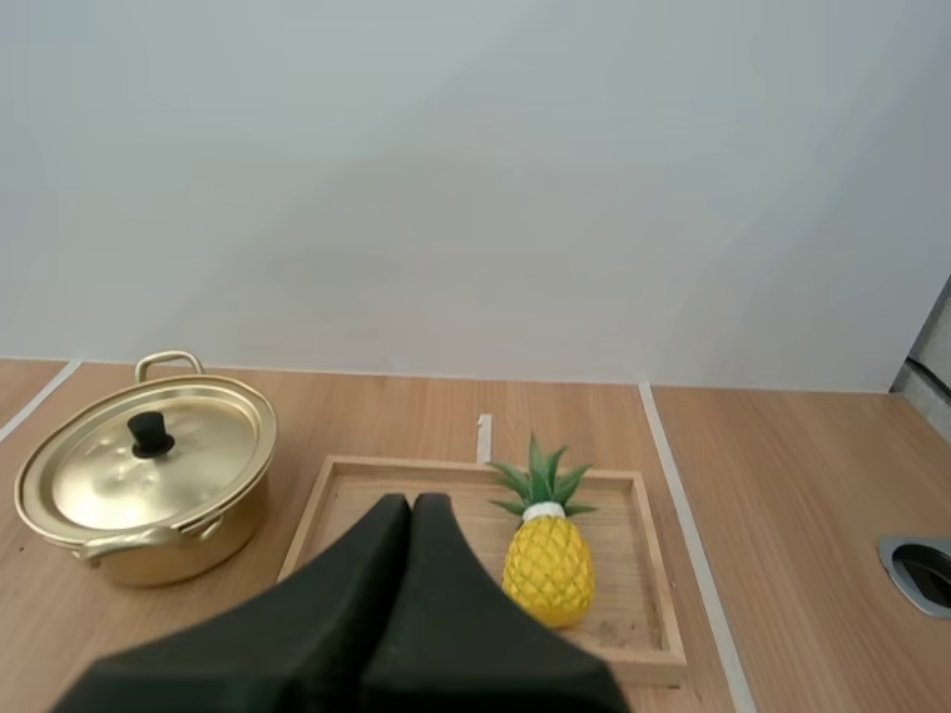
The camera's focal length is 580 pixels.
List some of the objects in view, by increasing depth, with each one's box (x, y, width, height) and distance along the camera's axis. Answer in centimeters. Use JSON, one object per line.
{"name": "yellow toy pineapple", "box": [489, 435, 107, 193], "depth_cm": 34.2}
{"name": "wooden tray", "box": [278, 456, 409, 230], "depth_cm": 37.3}
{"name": "gold pot", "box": [15, 352, 261, 233], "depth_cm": 38.3}

